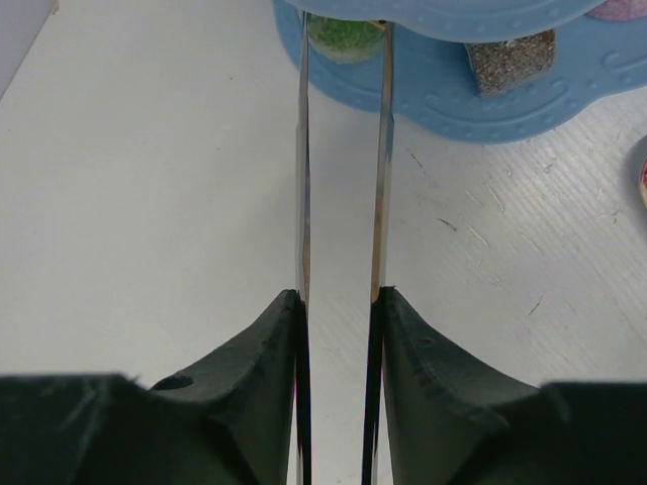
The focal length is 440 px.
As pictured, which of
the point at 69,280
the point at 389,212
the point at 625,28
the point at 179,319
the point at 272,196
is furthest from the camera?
the point at 69,280

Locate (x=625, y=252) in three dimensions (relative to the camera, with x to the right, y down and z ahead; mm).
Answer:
(159, 5, 221)

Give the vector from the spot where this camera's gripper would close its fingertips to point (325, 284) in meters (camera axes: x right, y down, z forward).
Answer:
(-0.005, 0.008, 0.136)

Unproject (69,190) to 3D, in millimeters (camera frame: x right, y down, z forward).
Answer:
(-194, -40, 342)

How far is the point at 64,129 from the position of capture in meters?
0.33

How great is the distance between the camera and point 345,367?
294 millimetres

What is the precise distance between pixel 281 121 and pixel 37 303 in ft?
0.91

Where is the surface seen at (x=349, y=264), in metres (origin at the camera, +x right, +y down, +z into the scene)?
(0.017, 0.014, 0.276)

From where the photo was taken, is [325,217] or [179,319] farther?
[179,319]

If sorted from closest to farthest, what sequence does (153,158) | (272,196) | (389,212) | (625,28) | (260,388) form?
(260,388) < (625,28) < (389,212) < (272,196) < (153,158)

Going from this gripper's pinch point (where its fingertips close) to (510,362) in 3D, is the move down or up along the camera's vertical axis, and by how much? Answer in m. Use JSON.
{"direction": "down", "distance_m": 0.053}

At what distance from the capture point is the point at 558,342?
0.24m

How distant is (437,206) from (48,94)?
0.29 m

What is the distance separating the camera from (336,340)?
292 mm

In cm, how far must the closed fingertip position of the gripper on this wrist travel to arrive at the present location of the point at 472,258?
12.9

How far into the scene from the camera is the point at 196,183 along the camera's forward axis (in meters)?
0.30

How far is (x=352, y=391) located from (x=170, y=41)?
10.22 inches

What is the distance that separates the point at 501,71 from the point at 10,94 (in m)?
0.35

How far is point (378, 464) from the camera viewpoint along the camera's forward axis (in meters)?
0.30

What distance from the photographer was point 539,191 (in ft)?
0.75

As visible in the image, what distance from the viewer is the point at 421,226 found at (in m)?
0.26

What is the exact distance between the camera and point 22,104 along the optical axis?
0.34 m

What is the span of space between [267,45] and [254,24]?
0.048 ft

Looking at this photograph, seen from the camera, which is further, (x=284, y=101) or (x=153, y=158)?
(x=153, y=158)

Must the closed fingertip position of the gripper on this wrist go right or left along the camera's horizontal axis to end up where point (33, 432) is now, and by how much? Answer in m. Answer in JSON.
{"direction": "left", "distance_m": 0.027}

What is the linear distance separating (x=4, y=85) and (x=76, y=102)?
67 millimetres

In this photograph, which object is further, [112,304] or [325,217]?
[112,304]
